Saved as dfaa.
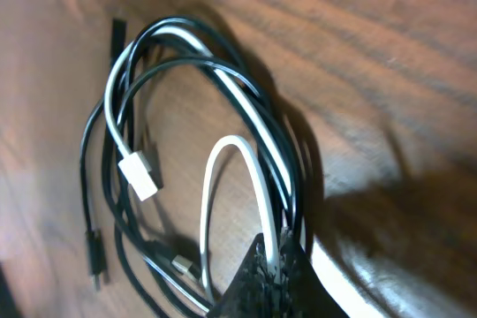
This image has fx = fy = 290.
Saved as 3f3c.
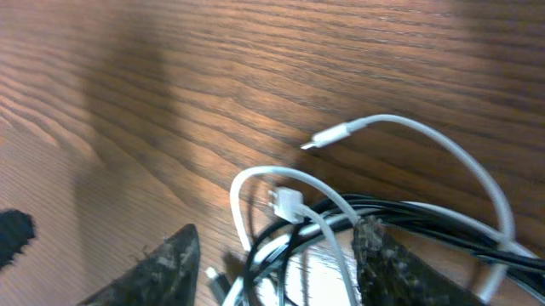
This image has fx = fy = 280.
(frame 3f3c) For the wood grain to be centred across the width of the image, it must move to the right.
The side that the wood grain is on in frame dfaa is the right.
